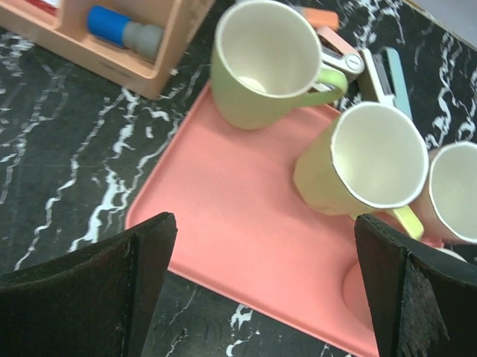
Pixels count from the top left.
Prompt: Laying a cloth over one half of the frame, left or right, which half leaves the part of the peach organizer at [57, 33] covered?
1) right 2) left
Response: 2

Prompt: On a round trip from its current spot to the blue tube at [106, 22] and back, does the gripper's outbound leg head left in the camera view?
1) no 2) yes
Response: 2

Prompt: Gust hitting the peach organizer at [57, 33] on its outward-facing side: would it move left or right in the photo?
1) right 2) left
Response: 1

